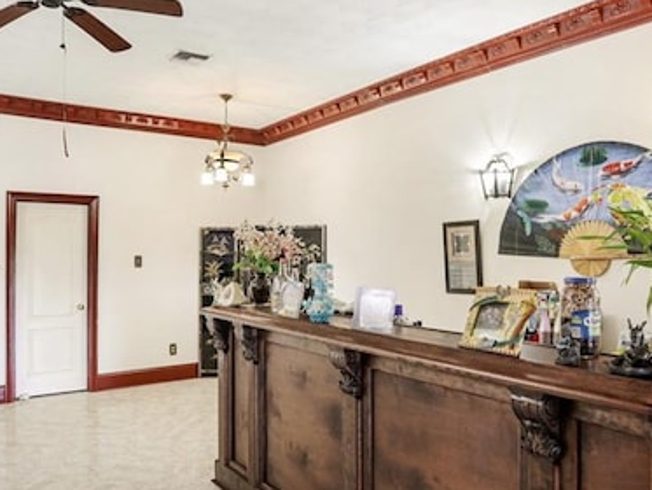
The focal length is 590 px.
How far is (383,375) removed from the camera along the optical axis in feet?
7.81

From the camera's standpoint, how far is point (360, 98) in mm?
5720

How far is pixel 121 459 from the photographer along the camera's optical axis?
4.21m

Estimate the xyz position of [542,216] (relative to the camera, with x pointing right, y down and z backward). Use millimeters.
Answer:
(1501, -195, -4032)

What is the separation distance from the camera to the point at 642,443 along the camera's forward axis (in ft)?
4.88

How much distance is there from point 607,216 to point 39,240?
5.28m

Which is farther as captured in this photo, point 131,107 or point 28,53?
point 131,107

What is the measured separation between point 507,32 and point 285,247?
2.28m

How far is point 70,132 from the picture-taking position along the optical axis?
6214mm

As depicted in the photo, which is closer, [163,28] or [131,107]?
[163,28]

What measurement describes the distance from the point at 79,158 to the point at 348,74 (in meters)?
3.05

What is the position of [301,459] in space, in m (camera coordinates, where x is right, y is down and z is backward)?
(-0.12, 1.08, -2.92)

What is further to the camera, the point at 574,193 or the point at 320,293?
the point at 574,193

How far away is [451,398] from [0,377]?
5.25m

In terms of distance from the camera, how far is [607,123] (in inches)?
145

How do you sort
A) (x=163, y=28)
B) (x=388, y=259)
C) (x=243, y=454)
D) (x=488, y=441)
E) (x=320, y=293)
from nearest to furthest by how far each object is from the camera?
(x=488, y=441), (x=320, y=293), (x=243, y=454), (x=163, y=28), (x=388, y=259)

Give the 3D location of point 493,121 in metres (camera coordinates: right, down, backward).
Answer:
(1.27, -0.93, -4.46)

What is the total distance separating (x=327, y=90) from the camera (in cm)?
566

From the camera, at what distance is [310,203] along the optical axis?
6589 millimetres

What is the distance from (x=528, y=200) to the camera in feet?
13.6

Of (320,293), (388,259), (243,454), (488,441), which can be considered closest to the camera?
(488,441)

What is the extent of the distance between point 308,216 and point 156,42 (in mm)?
2692

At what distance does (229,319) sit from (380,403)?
1.35 m
